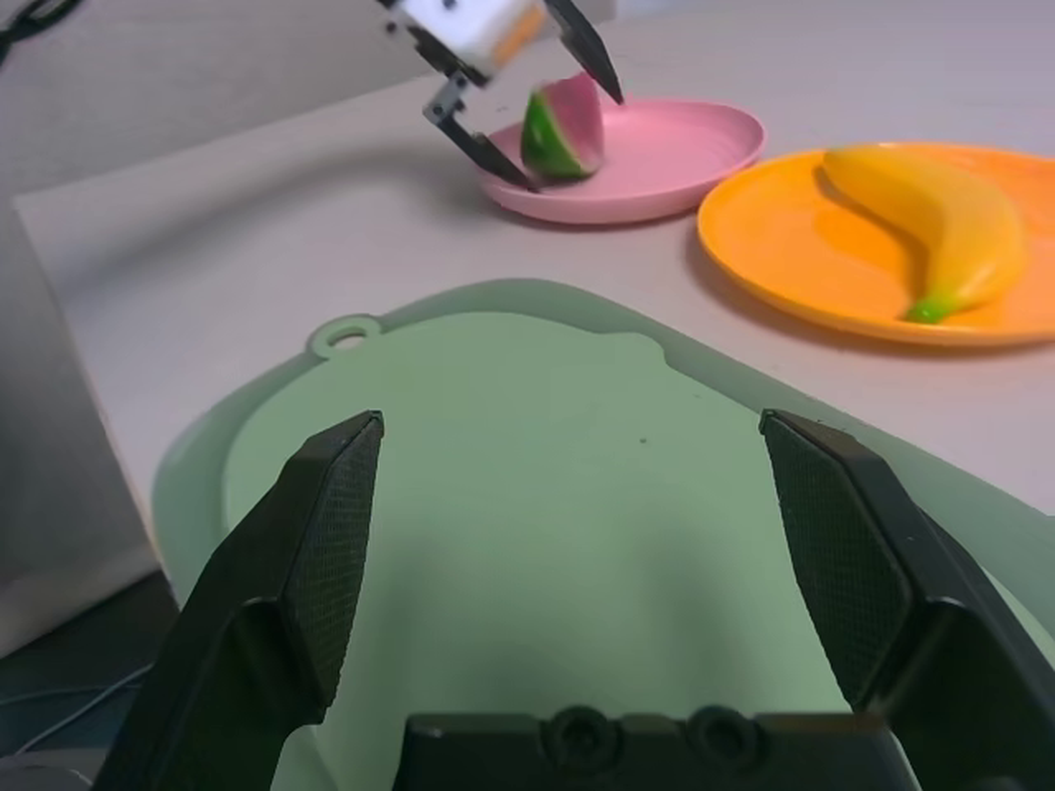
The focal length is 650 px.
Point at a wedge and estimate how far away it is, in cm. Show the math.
Location: (559, 127)
Opposite edges: (552, 80), (568, 180)
Size in the image = sqrt((568 - 552)^2 + (180 - 80)^2) = 101 px
True size ≈ 6.1 cm
Depth = focal length * true size / size in the image = 650 * 6.1 / 101 = 39.3 cm
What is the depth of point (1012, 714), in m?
0.068
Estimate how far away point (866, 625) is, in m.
0.087
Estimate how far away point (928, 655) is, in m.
0.079
